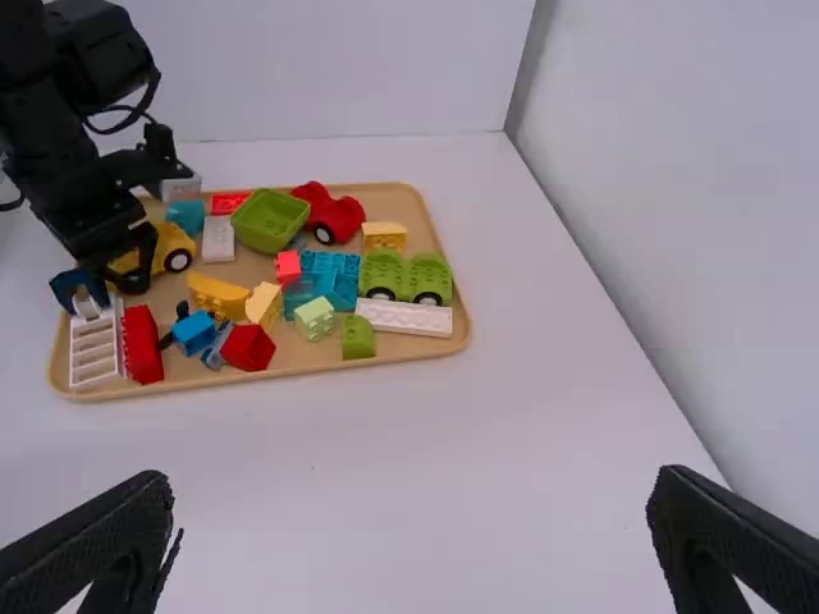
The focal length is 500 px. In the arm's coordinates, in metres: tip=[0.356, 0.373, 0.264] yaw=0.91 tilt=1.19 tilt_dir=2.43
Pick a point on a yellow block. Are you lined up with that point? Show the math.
Yellow block: at (220, 297)
Spot straight below the gripper: below the image
Offset right in the image ≈ -0.147 m
Offset up in the image ≈ 0.281 m
Image right, in the arm's axes = (cos(yaw), sin(yaw)) = (cos(0.91), sin(0.91)) = (0.614, 0.790)
Image up, in the arm's axes = (-sin(yaw), cos(yaw)) = (-0.790, 0.614)
Move = offset right × image right + offset up × image up = -0.147 × (0.614, 0.790) + 0.281 × (-0.790, 0.614) = (-0.312, 0.056) m
Goal = tip + move = (0.356, 0.373) + (-0.312, 0.056) = (0.044, 0.429) m
Length of the move = √((-0.312)² + 0.056²) = 0.317 m
Lined up (within 0.02 m)? 0.317 ≥ 0.02, so no
